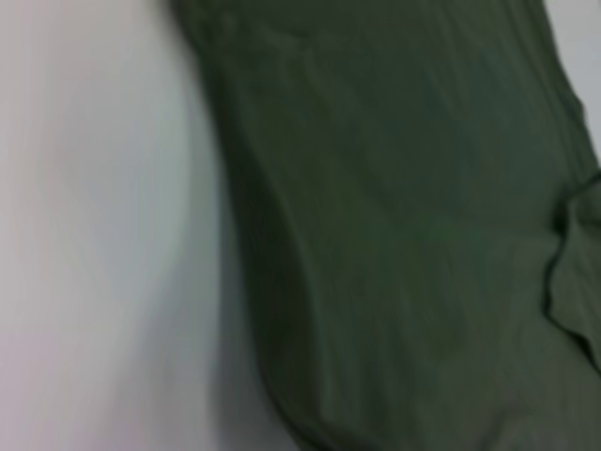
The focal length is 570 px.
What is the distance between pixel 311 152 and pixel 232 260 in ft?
0.260

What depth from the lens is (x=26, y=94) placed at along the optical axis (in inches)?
7.57

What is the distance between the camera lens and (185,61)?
247mm

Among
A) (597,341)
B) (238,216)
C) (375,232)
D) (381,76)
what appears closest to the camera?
(238,216)

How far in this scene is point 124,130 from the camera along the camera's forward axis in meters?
0.215

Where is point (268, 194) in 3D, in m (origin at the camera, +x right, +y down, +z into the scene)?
(-0.011, -0.015, 0.249)

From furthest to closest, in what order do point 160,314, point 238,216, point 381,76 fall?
point 381,76 → point 238,216 → point 160,314

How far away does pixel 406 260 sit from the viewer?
1.017 ft

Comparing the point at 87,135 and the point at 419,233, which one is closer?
the point at 87,135

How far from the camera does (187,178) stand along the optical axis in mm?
228

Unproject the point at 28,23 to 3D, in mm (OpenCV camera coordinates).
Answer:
(-93, -72, 202)

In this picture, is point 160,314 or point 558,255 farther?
point 558,255

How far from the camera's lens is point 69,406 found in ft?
0.561

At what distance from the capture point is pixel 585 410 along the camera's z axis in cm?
40.6

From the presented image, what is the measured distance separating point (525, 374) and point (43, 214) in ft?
0.995

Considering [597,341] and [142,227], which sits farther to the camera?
[597,341]

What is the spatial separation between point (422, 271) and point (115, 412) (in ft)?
0.625

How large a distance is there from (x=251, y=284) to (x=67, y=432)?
8.9cm

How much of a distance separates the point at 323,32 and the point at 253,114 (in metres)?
0.096

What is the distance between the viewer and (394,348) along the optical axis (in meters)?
0.280

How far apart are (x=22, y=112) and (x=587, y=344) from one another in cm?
42.2

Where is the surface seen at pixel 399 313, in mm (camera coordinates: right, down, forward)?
(54, 43, 292)

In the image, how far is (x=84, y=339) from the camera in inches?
7.10
